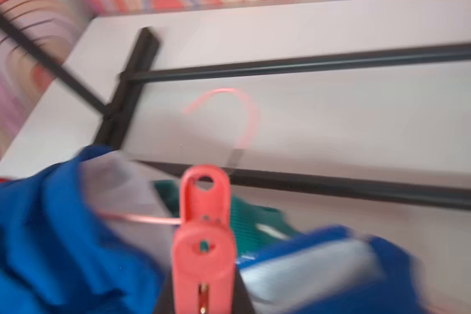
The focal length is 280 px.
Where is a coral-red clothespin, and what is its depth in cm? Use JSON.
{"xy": [210, 293], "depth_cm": 6.5}
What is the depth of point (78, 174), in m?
0.217
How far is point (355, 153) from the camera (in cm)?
33.2
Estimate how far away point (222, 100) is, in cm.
45.0
